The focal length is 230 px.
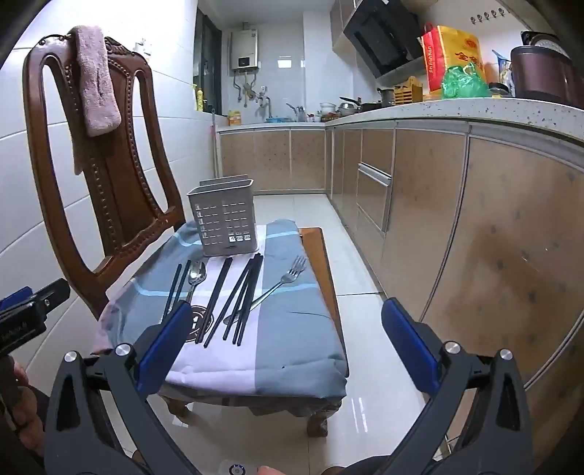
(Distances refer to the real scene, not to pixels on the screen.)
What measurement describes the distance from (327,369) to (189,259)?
0.341 metres

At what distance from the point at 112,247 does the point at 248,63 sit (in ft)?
8.333

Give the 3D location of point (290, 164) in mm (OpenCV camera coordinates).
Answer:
(8, -724, 2142)

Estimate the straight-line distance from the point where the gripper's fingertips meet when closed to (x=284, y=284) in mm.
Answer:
238

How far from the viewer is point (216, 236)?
18.14 inches

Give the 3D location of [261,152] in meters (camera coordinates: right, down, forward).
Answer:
(-0.267, -0.827, 2.062)

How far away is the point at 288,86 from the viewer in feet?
6.892

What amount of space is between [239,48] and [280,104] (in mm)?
886

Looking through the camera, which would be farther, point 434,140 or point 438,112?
point 434,140

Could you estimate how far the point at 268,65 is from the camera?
6.455 feet

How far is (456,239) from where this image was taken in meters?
0.454

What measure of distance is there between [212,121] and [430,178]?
1.605 meters

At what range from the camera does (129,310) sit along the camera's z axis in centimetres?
29.1

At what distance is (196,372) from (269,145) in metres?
2.102

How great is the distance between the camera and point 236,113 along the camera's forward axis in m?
1.989

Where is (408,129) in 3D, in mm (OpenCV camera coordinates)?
(411, -374, 633)

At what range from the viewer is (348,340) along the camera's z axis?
0.734 meters

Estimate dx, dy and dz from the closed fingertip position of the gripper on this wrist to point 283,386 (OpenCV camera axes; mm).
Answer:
(-8, 130, 82)

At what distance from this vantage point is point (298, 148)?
206.9cm

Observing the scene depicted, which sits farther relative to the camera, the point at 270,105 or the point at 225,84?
the point at 270,105

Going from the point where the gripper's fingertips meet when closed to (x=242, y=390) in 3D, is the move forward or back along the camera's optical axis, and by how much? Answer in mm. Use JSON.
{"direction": "forward", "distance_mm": 79}

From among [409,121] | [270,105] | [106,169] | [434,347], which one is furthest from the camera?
[270,105]

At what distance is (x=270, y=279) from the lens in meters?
0.376

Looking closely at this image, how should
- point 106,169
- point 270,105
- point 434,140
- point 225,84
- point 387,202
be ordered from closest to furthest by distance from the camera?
point 106,169 → point 434,140 → point 387,202 → point 225,84 → point 270,105

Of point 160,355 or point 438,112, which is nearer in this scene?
point 160,355

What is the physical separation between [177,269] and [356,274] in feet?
2.835

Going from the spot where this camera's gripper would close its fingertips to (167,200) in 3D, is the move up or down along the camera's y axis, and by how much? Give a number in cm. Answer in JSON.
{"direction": "up", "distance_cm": 13.1}
